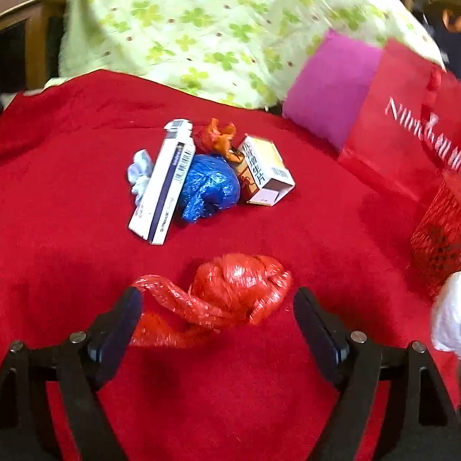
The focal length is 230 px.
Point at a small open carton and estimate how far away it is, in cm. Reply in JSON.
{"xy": [266, 171], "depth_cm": 24.7}
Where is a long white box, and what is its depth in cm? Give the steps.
Location: (162, 184)
Edges: (150, 175), (183, 187)
Span in the image = √((183 - 150)² + (187 - 175)²) = 35 px
Real span ≈ 3.4 cm
Depth = focal length · real span / span in the image = 230 · 3.4 / 35 = 22.3 cm
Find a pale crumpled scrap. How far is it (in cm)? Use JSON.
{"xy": [141, 175], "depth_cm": 26.6}
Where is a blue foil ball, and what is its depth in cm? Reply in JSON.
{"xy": [209, 188], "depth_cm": 22.5}
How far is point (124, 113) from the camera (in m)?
0.453
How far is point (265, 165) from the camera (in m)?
0.253
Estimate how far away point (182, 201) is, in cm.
23.1
